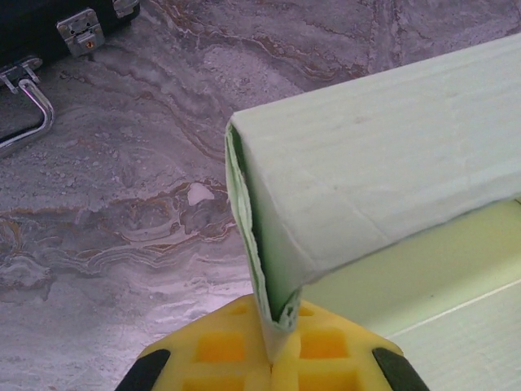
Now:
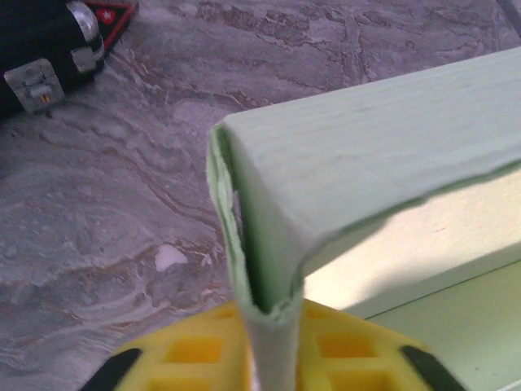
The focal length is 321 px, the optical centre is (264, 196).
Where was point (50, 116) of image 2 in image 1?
[93, 59]
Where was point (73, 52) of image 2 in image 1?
[114, 1]
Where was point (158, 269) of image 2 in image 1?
[190, 203]
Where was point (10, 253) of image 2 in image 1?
[70, 184]
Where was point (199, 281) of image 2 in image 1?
[224, 215]
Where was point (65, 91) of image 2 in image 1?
[105, 36]
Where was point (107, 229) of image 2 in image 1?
[147, 167]
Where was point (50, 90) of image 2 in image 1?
[94, 36]
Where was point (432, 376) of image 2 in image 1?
on the gripper
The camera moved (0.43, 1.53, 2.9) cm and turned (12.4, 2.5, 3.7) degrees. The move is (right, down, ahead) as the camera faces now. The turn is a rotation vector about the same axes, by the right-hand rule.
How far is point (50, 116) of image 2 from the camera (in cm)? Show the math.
In image 1: (93, 59)
Lens distortion: small
Corrected for the turn = (93, 59) rotated by (-12.4, -2.5, -3.7) degrees = (80, 144)
Parallax in x = 80 - 50 = 30 px
Pixels from centre = 80 - 264 = -184 px
Depth = (focal length × move right - pixels from centre × move ahead) / parallax = (321 × 0.43 - (-184) × 2.9) / 30 = (138.03 - (-533.6)) / 30 = 671.63 / 30 = 22.4 cm
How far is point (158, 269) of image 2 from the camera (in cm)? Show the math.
In image 1: (190, 203)
Lens distortion: small
Corrected for the turn = (190, 203) rotated by (-12.4, -2.5, -3.7) degrees = (175, 280)
Parallax in x = 175 - 158 = 17 px
Pixels from centre = 175 - 264 = -89 px
Depth = (focal length × move right - pixels from centre × move ahead) / parallax = (321 × 0.43 - (-89) × 2.9) / 17 = (138.03 - (-258.1)) / 17 = 396.13 / 17 = 23.3 cm
